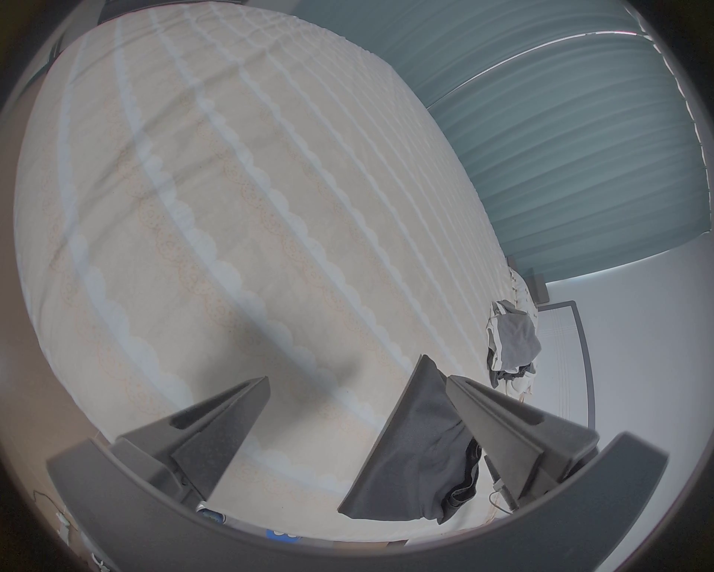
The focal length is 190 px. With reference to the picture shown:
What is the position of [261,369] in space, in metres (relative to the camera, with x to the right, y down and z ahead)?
(-0.067, 0.059, 0.122)

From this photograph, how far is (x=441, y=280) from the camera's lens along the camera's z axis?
332 mm

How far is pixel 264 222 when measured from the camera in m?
0.147

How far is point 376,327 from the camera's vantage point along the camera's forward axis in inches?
8.07

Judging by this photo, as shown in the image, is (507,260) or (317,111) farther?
(507,260)

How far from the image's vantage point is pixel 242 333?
12.0 centimetres

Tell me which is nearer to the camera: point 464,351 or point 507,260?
point 464,351

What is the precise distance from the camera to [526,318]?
0.459 meters

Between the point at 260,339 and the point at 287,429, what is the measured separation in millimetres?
73

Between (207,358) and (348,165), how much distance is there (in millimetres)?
260

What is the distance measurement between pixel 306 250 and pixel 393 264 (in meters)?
0.121

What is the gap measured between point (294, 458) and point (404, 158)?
49.9 centimetres

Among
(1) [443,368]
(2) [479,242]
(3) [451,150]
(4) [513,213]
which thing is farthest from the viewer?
(4) [513,213]

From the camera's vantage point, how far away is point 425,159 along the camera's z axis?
45.5 centimetres

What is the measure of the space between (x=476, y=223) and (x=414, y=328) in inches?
26.54

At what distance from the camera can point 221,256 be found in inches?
4.73

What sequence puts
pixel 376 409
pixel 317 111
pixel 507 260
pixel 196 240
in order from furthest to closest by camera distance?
pixel 507 260 > pixel 317 111 > pixel 376 409 > pixel 196 240

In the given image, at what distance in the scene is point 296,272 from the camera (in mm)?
158

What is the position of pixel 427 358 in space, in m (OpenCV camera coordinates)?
(0.095, 0.096, 0.240)

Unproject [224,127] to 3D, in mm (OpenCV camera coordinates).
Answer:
(-129, -154, 131)

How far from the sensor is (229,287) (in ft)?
0.396

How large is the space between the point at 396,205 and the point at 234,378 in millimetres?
300

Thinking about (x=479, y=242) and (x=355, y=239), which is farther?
(x=479, y=242)
